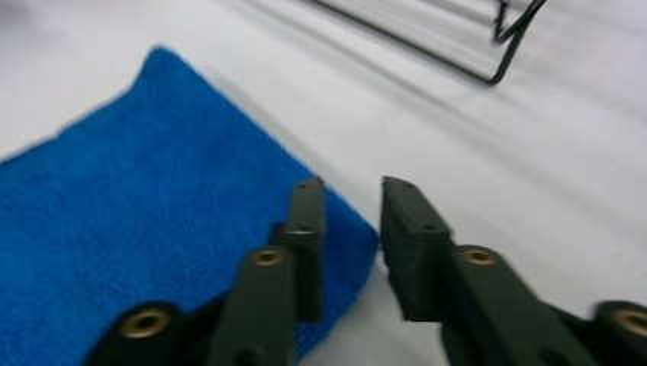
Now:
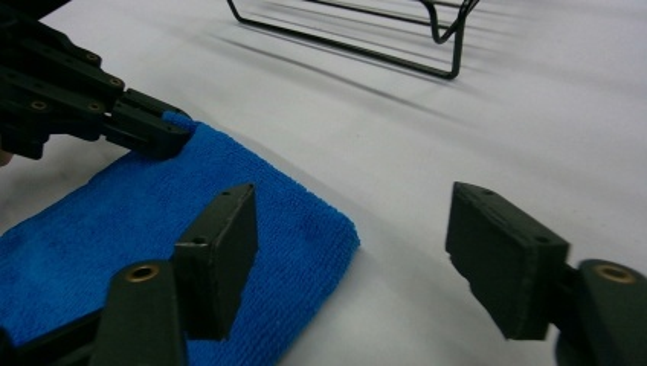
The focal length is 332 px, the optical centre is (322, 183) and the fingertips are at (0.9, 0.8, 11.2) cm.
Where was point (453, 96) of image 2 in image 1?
[490, 105]
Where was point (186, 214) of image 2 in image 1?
[181, 194]
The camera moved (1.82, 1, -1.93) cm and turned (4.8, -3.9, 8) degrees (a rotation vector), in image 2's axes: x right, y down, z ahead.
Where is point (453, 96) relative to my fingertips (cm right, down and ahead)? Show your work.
Same point in image 1: (490, 105)
Lens distortion: small
With the camera's turn undone = (490, 105) rotated by (-4.8, 3.9, -8) degrees = (505, 107)
Shift in x = 505 - 453 = 52 px
Pixels from centre = 505 - 322 = 183 px
Depth = (focal length * move right - pixels from centre * move ahead) / shift = (332 * 1.82 - 183 * (-1.93)) / 52 = (604.24 - (-353.19)) / 52 = 957.43 / 52 = 18.4 cm
Right of the camera = (x - centre x) * depth / focal length = (453 - 322) * 18.4 / 332 = 7.3 cm
Down from the camera = (y - centre y) * depth / focal length = (96 - 183) * 18.4 / 332 = -4.8 cm
From the fingertips = (right, down, depth) - fingertips = (7.3, -4.8, 18.4) - (0.9, 0.8, 11.2) = (6.4, -5.6, 7.2) cm
Between the fingers? no
